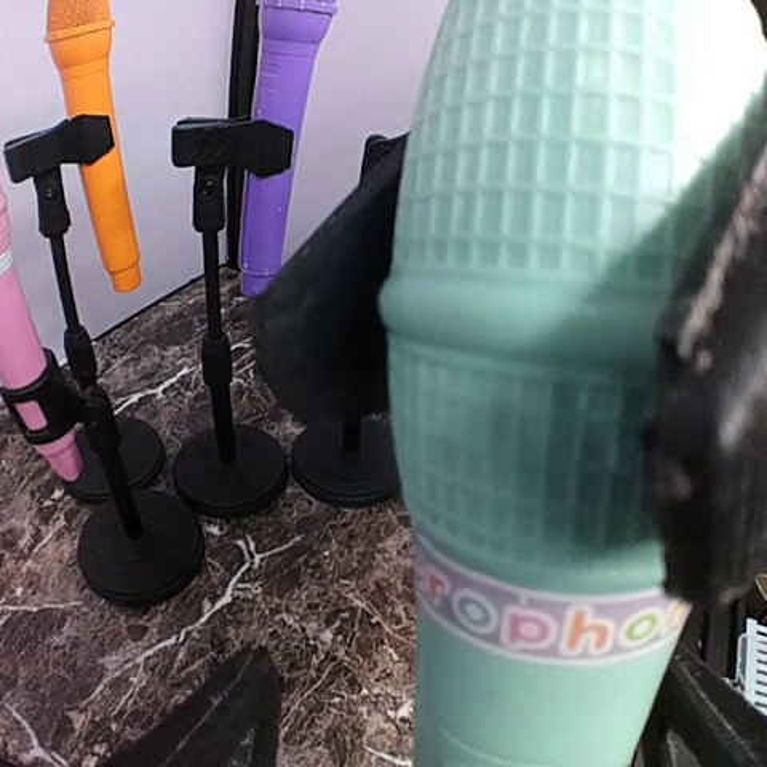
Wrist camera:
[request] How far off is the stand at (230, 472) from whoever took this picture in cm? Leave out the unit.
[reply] 45.9
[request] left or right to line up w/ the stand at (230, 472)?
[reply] left
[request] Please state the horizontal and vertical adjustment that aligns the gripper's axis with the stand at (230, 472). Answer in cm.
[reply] 19.6 left, then 16.9 down
